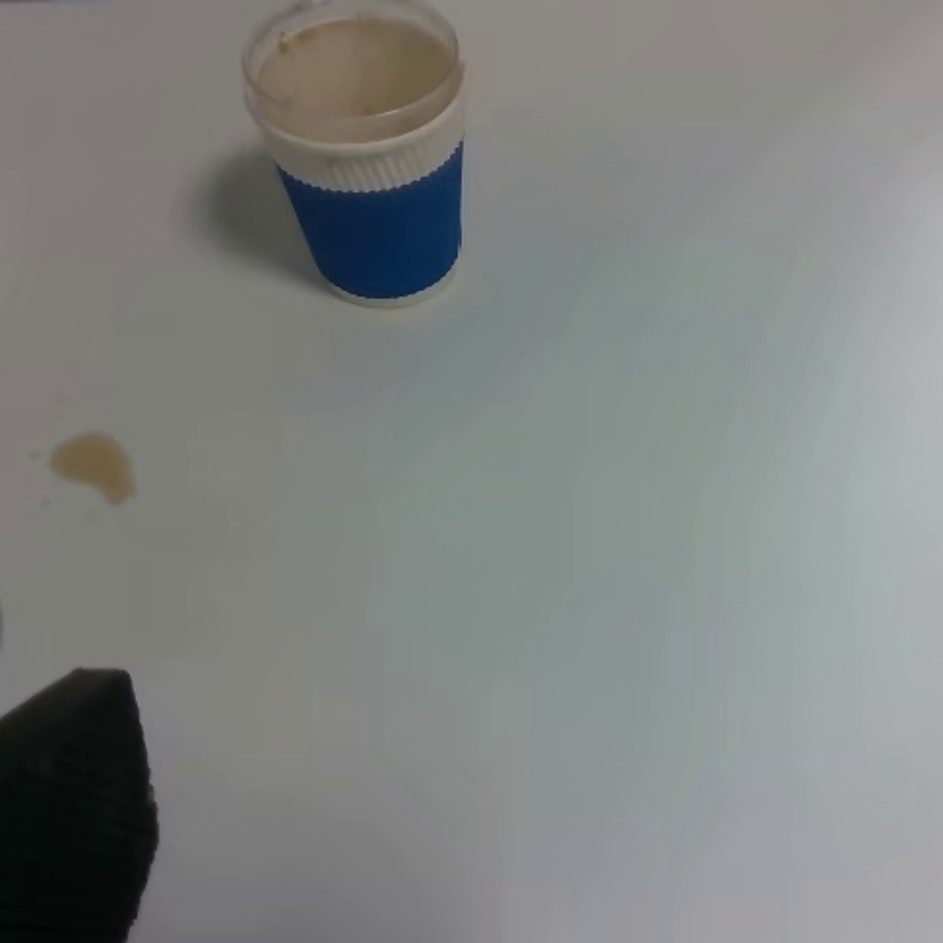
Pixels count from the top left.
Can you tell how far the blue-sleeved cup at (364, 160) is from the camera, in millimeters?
The depth is 397 millimeters.

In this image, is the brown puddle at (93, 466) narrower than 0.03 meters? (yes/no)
Yes.

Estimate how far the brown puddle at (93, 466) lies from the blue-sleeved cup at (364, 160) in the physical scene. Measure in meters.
0.140 meters or so.

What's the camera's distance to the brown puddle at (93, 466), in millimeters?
410 millimeters.

